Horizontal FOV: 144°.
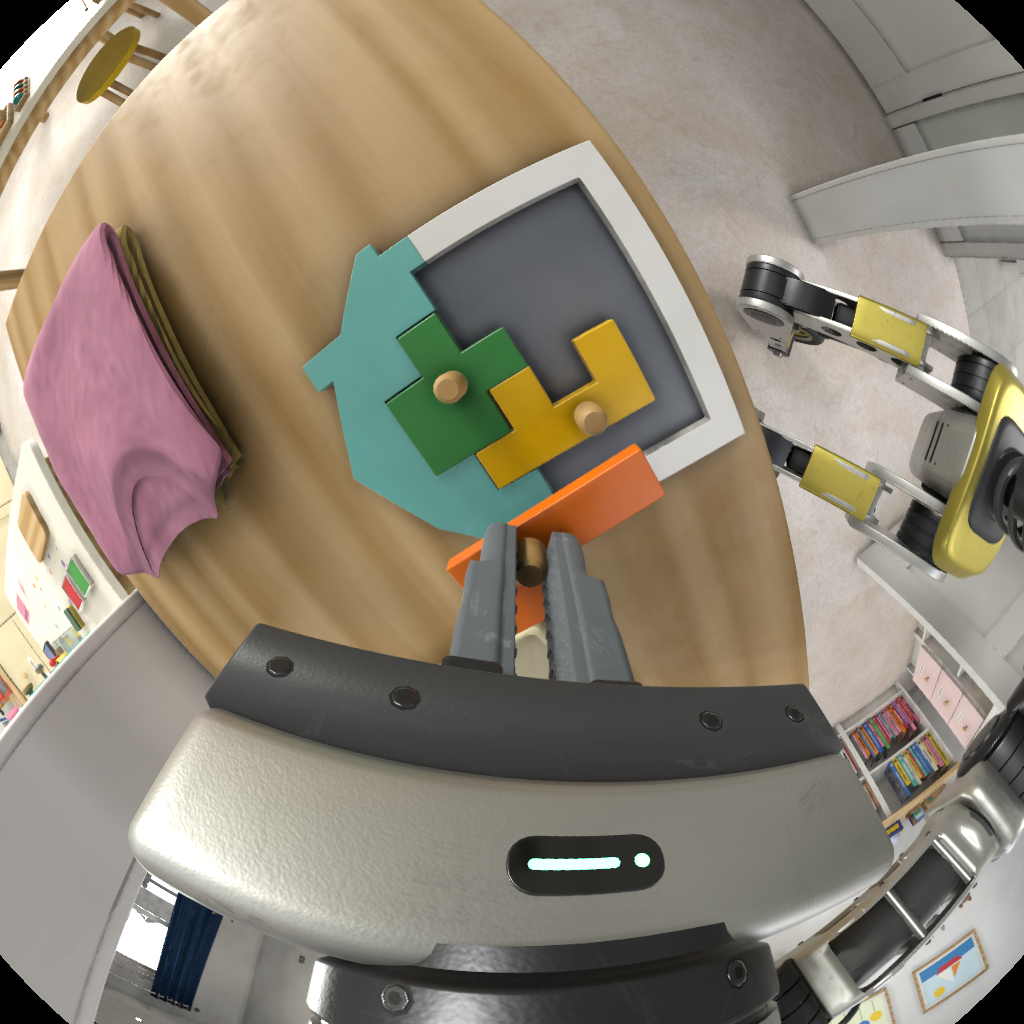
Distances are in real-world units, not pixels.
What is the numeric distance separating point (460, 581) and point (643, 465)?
0.083m

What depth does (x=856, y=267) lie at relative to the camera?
74.7cm

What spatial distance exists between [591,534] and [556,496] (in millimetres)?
19

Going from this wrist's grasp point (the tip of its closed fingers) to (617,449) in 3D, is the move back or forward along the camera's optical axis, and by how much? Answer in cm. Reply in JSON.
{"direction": "forward", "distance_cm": 4.6}

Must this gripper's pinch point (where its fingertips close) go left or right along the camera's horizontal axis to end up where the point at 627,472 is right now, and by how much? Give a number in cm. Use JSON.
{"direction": "right", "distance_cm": 3.5}

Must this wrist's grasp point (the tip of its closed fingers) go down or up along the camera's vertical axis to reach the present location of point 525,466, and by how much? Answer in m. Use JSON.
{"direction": "up", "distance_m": 0.036}

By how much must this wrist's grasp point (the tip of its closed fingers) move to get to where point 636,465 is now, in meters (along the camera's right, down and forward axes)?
(0.038, -0.031, -0.012)

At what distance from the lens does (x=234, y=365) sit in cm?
18.9

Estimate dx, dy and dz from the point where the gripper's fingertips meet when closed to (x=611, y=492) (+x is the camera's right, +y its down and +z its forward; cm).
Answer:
(2.9, -2.2, -0.8)

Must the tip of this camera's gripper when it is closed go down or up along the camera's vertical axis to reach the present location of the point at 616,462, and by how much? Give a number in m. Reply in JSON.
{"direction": "up", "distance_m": 0.032}

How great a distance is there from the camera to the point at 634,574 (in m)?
0.243

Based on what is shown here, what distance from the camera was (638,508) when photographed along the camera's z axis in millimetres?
146

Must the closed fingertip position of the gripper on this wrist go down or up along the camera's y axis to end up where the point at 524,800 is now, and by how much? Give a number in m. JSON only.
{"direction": "down", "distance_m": 0.021}

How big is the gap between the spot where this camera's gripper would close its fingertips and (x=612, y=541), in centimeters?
9.7

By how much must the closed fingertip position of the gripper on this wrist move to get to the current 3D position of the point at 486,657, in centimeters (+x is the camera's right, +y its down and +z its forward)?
(-1.2, 1.6, -6.9)

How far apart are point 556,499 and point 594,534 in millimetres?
20

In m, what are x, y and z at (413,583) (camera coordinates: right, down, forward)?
(-0.061, 0.045, 0.246)

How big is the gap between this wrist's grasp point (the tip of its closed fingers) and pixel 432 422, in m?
0.078

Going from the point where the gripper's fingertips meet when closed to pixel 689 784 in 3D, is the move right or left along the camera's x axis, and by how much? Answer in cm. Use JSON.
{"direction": "right", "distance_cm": 1.9}

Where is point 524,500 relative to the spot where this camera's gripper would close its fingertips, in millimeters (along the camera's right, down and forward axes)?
(0, -20, 50)
